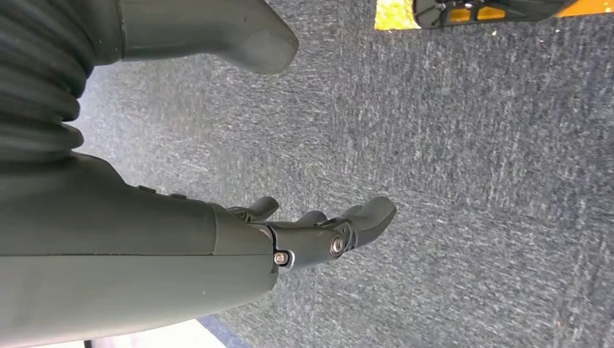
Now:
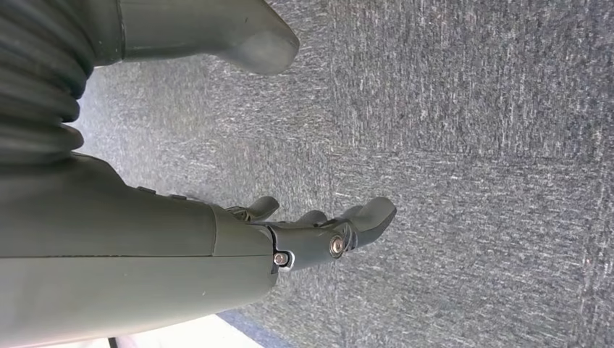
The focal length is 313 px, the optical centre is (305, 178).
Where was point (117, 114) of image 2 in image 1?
[116, 101]
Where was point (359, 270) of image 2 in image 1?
[337, 295]
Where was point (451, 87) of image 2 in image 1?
[447, 133]
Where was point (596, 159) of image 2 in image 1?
[578, 226]
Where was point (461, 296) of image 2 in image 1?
[433, 337]
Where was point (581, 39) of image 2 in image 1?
[576, 109]
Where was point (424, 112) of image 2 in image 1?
[418, 153]
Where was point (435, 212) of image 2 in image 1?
[417, 252]
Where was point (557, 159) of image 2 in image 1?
[541, 220]
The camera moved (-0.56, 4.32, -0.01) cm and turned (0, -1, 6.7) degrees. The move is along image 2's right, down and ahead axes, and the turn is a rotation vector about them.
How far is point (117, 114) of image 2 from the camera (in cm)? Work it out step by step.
Same point in image 1: (116, 101)
Lens distortion: small
Without the rotation = (116, 101) rotated by (0, 1, -6.7) degrees = (116, 124)
Parallax in y = 124 - 114 = 10 px
Pixels from centre = 124 - 178 = -54 px
Depth = (focal length · move down - pixels from centre · move ahead) / parallax = (313 · 4.32 - (-54) · (-0.01)) / 10 = (1352.16 - 0.54) / 10 = 1351.62 / 10 = 135.2 cm
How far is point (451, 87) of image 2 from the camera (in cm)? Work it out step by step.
Same point in image 1: (447, 133)
Lens distortion: small
Without the rotation = (447, 133) rotated by (0, 1, -6.7) degrees = (447, 116)
Parallax in y = 116 - 87 = 29 px
Pixels from centre = 116 - 178 = -62 px
Depth = (focal length · move down - pixels from centre · move ahead) / parallax = (313 · 4.32 - (-62) · (-0.01)) / 29 = (1352.16 - 0.62) / 29 = 1351.54 / 29 = 46.6 cm
